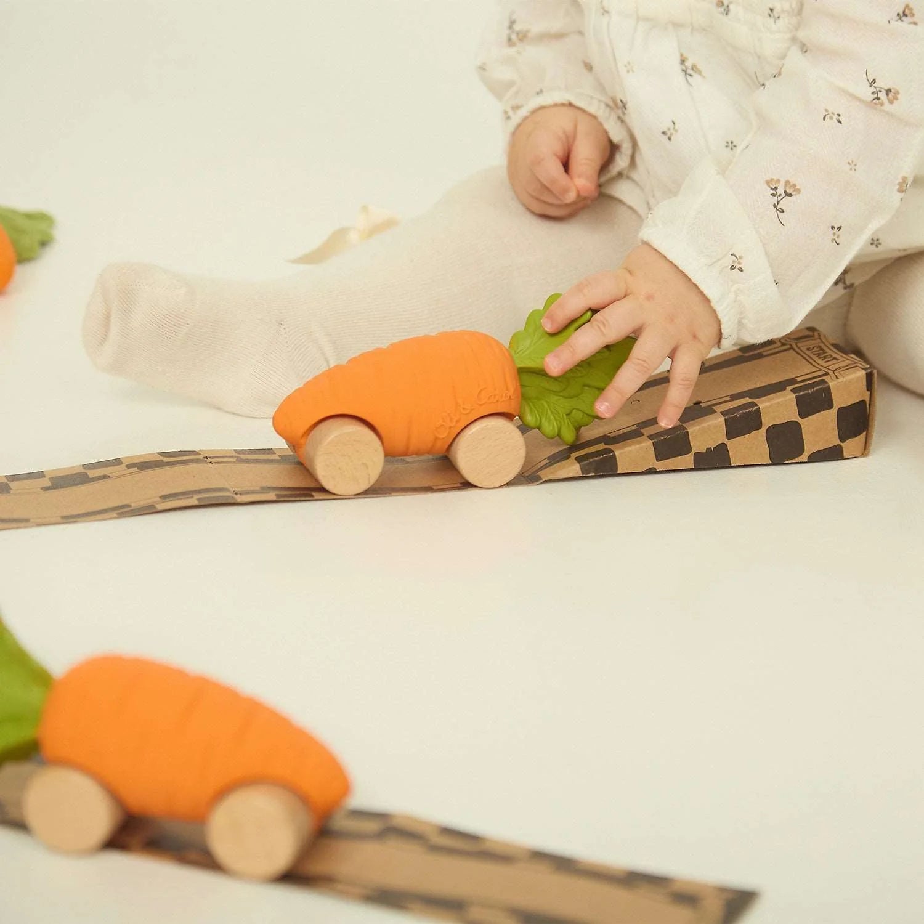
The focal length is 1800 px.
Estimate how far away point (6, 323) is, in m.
0.96
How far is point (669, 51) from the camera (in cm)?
86.9
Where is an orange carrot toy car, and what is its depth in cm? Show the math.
Location: (441, 403)
Opposite edges: (278, 433), (624, 358)
Size in the image = √((624 - 278)² + (433 - 358)²) = 354 px
Real size ≈ 14.3 cm
Distance from the camera = focal length · real size / size in the image = 1800 · 14.3 / 354 = 72.7 cm
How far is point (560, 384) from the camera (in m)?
0.76
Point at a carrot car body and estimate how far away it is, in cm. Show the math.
Location: (179, 741)
Opposite edges: (44, 708), (348, 783)
Size in the image = √((348 - 44)² + (783 - 708)²) = 313 px
Real size ≈ 9.6 cm
Distance from the camera = focal length · real size / size in the image = 1800 · 9.6 / 313 = 55.2 cm
